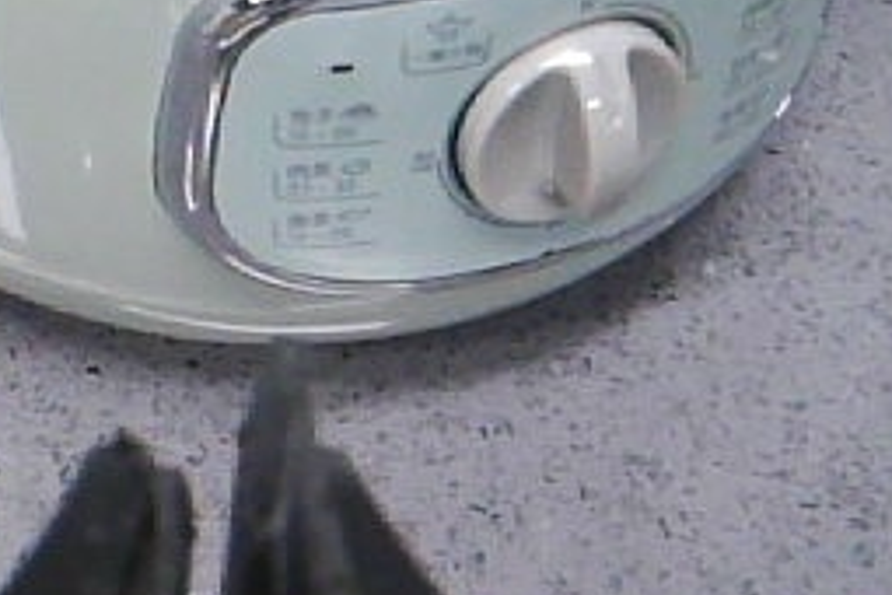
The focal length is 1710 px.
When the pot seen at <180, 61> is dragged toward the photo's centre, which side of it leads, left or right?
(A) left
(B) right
B
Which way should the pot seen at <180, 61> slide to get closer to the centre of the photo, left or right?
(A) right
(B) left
A
